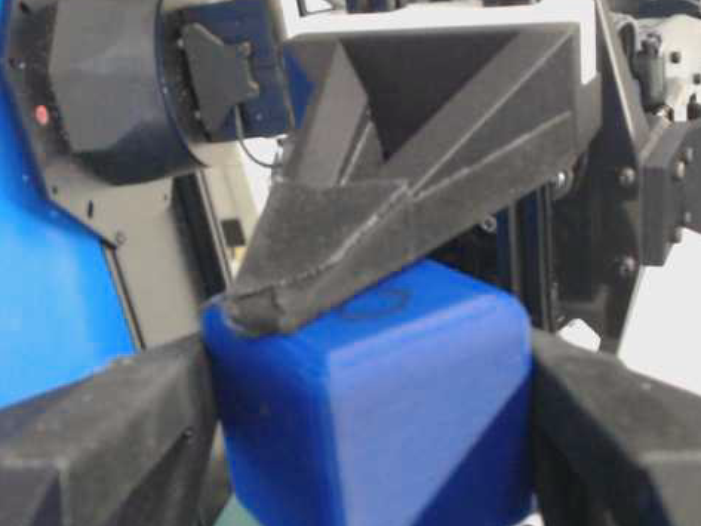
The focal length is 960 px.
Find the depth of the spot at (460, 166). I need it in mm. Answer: Around 156 mm.
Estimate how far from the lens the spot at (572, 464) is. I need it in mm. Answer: I'd estimate 114 mm.
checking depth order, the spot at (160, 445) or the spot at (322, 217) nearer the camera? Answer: The nearer one is the spot at (160, 445).
